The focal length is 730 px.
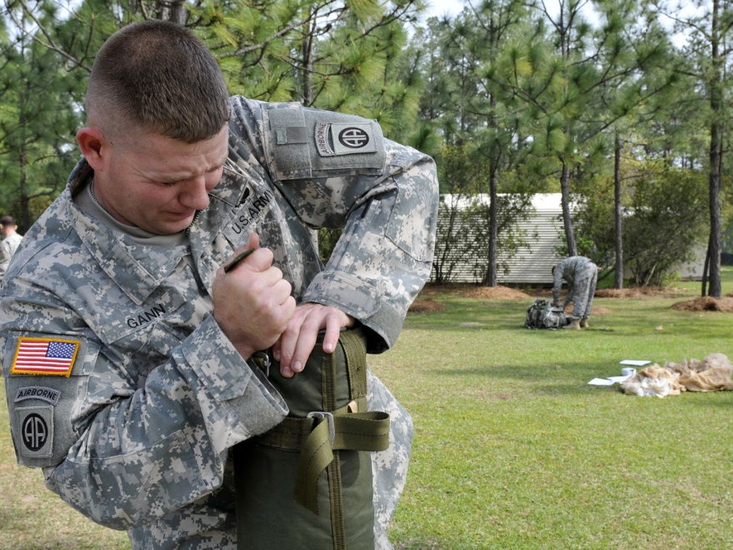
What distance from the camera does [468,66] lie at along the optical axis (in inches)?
1113

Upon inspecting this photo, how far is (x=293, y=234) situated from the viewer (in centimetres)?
156

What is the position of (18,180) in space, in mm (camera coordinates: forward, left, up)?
(16750, 8007, 2164)

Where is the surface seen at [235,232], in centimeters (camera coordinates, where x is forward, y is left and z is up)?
(147, 26, 9)

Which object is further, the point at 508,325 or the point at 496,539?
the point at 508,325

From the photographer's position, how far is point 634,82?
1565 centimetres

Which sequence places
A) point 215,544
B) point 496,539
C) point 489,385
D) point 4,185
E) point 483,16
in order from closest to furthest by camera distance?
point 215,544 < point 496,539 < point 489,385 < point 4,185 < point 483,16

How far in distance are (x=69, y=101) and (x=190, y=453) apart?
1674cm

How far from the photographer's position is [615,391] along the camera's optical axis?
8.21 m

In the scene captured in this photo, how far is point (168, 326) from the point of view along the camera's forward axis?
4.30 ft

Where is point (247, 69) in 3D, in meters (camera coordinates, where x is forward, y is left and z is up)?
(8.38, 1.37, 2.36)

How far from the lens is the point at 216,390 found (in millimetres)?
1103

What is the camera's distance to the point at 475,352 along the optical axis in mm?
11030

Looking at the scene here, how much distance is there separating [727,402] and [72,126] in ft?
44.3

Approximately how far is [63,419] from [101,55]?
61 cm

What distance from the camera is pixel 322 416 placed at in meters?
1.24

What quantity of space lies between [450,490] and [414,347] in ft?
20.8

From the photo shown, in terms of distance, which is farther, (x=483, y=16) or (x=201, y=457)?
(x=483, y=16)

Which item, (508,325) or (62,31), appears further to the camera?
(508,325)

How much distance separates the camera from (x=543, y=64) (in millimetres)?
15609

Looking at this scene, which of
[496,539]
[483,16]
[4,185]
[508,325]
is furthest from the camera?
[483,16]

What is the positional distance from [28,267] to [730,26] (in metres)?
18.2

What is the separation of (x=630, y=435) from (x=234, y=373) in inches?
239
